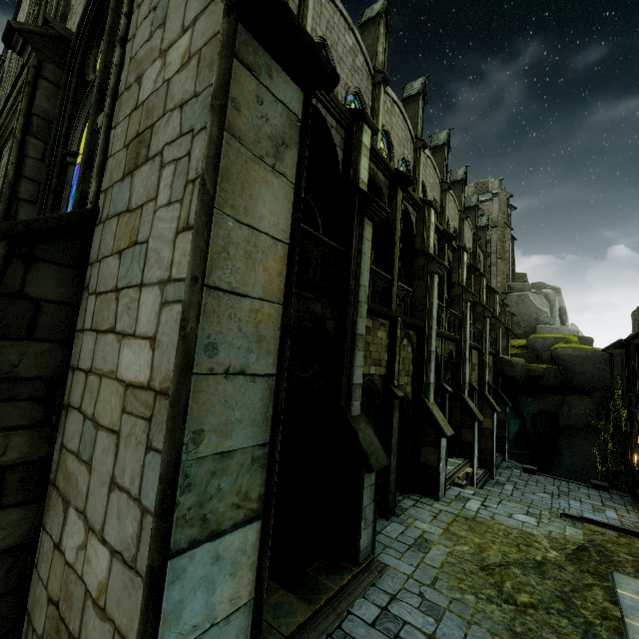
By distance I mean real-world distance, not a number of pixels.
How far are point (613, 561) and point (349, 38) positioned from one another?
22.1 m

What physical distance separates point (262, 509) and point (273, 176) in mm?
2760

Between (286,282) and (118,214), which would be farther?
(118,214)

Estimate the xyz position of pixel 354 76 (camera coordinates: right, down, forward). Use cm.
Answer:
(173, -1189, 1562)

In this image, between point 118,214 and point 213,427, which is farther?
point 118,214

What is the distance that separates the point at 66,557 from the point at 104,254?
2958 mm

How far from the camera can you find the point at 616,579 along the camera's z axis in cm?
762

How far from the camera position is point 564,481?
871 inches

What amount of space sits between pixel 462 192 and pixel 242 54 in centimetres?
3392

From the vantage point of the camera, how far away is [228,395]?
91.8 inches

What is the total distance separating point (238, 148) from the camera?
7.96 feet

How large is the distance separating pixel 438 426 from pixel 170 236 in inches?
482

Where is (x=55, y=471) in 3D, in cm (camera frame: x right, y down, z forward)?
(-283, 163, 343)

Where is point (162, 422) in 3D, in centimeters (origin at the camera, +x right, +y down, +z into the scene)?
(-113, 74, 230)

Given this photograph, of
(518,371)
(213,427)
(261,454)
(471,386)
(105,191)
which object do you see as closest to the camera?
(213,427)

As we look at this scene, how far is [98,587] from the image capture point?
249 cm

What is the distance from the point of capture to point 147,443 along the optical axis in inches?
93.1

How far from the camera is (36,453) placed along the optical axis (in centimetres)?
341

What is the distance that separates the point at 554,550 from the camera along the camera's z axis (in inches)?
364

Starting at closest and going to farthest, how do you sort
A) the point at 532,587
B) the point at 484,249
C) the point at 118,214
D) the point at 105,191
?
the point at 118,214 → the point at 105,191 → the point at 532,587 → the point at 484,249

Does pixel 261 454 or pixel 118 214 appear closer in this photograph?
pixel 261 454

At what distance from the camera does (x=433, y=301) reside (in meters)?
13.4

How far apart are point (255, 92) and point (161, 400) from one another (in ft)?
8.25
